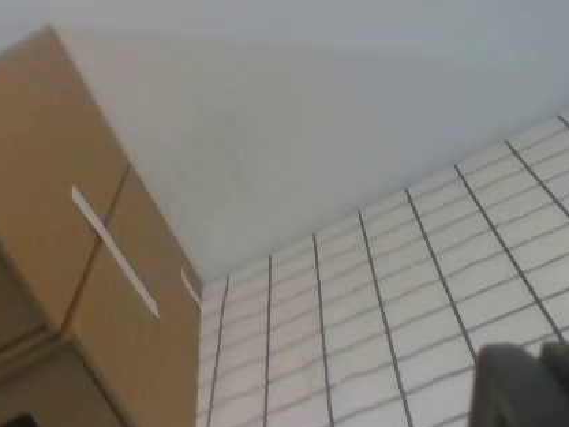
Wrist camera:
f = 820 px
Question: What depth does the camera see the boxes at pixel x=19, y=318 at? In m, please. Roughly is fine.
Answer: 0.43

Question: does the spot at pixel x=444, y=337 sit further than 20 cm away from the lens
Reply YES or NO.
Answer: YES

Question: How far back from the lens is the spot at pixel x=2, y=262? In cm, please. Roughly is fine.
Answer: 42

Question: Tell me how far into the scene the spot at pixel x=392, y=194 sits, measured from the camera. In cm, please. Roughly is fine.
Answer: 76

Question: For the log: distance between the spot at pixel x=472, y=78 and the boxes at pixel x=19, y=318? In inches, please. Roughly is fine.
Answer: 18

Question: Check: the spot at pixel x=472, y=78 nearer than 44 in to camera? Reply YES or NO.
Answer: YES

